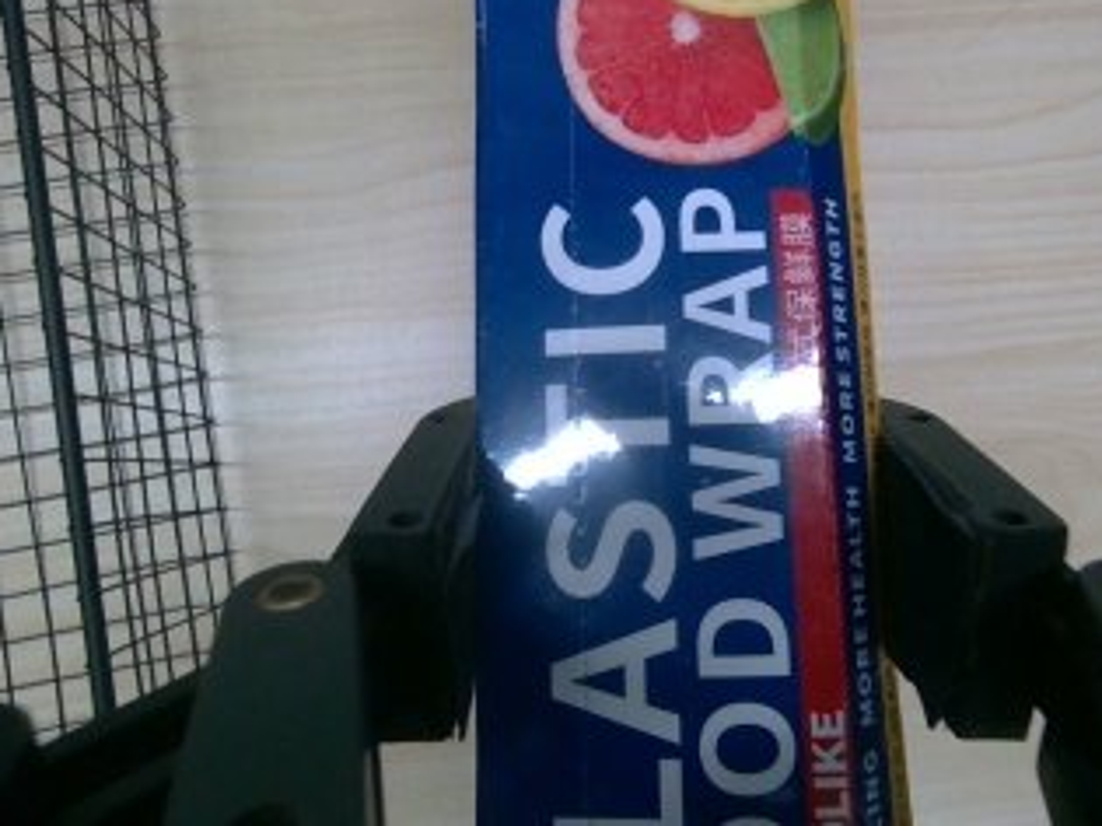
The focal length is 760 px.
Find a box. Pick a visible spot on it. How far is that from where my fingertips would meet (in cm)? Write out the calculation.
Where the fingertips would meet: pixel (666, 456), depth ≈ 11.4 cm
Box: pixel (687, 691), depth ≈ 7.1 cm
Forward = object depth − fingertip depth = 7.1 − 11.4 = -4.3 cm
Right of the fingertips ≈ -0.2 cm
Down from the fingertips ≈ 1.9 cm
Total distance = √(forward² + right² + down²) = √((-4.3)² + (-0.2)² + 1.9²) = 4.7 cm
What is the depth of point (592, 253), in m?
0.076
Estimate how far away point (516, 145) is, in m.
0.078
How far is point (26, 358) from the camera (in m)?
0.220
